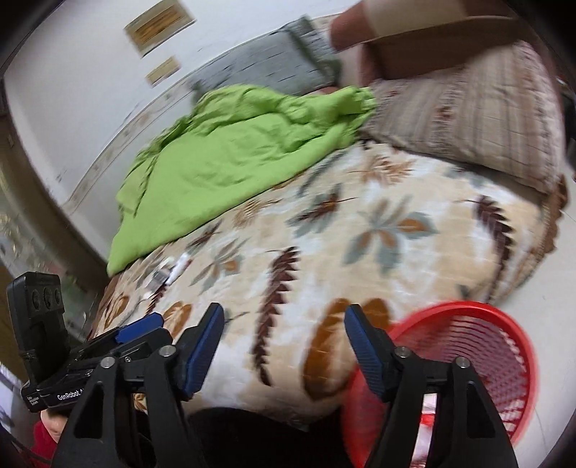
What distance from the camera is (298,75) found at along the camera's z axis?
729mm

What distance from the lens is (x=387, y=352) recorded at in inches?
2.94

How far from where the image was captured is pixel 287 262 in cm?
37.2

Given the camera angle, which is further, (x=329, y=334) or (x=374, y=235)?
(x=374, y=235)

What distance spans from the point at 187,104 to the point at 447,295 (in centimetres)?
118.3

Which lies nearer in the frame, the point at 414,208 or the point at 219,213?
the point at 414,208

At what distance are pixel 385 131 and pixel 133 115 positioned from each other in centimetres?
114.9

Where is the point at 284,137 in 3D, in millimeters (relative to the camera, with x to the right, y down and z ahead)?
(3, -385, 695)

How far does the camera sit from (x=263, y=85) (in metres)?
0.733

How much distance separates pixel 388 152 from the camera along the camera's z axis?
46.7 centimetres

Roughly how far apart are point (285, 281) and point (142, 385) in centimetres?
28.7

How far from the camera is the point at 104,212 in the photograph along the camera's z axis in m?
1.029

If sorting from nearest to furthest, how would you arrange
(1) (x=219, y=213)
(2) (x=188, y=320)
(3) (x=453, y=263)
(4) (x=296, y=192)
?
(3) (x=453, y=263), (2) (x=188, y=320), (4) (x=296, y=192), (1) (x=219, y=213)

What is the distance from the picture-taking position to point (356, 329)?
0.100 meters

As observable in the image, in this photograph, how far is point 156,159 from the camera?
30.24 inches

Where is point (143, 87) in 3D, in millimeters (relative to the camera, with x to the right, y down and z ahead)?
(-705, -809, 713)

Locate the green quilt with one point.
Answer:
[230, 154]

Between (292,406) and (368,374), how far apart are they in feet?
0.735
